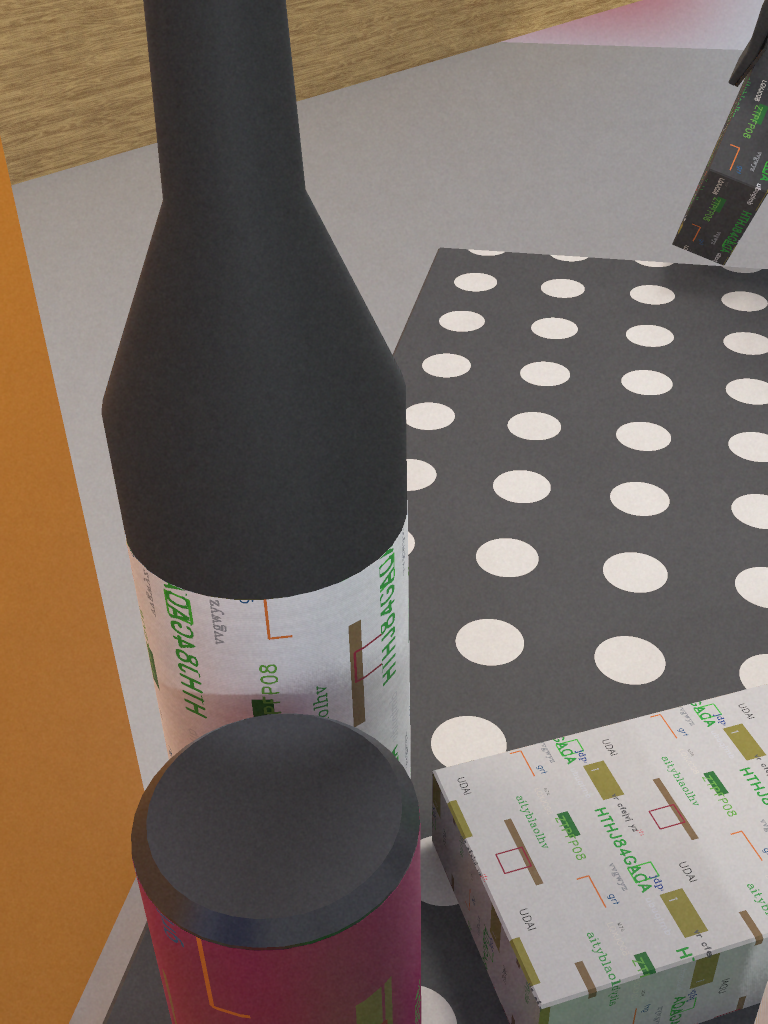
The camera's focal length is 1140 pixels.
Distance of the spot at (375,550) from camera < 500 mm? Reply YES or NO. YES
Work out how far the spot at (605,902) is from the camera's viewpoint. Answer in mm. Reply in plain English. The depth is 336 mm.
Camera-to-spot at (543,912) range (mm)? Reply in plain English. Somewhere near 334 mm.
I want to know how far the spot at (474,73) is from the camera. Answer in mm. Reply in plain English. Estimated at 3840 mm.
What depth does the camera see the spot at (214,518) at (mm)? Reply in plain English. 264 mm from the camera.
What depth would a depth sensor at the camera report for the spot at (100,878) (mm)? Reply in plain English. About 1190 mm.
